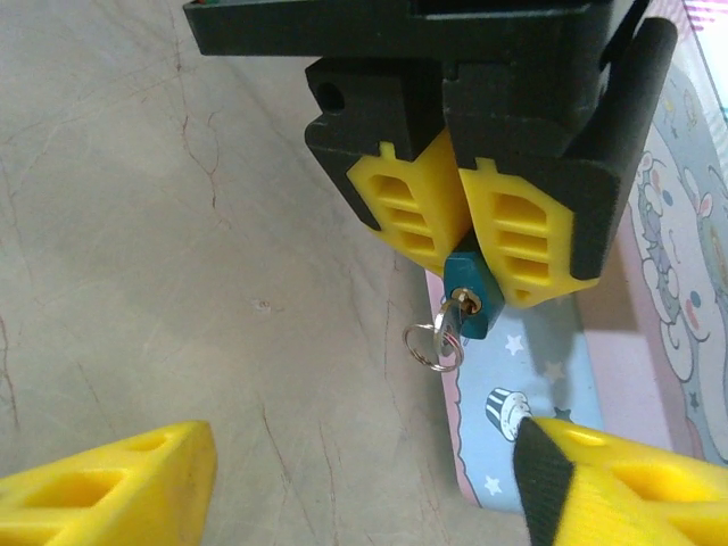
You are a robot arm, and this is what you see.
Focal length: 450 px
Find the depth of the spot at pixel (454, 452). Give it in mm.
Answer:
Looks like 169 millimetres.
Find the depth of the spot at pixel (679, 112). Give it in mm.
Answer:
Looks like 188 millimetres.
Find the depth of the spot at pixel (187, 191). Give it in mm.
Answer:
Looks like 147 millimetres.
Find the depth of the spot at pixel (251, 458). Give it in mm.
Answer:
Looks like 138 millimetres.
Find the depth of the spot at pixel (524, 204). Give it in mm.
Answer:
Looks like 82 millimetres.
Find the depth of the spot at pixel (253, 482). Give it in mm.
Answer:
Looks like 137 millimetres.
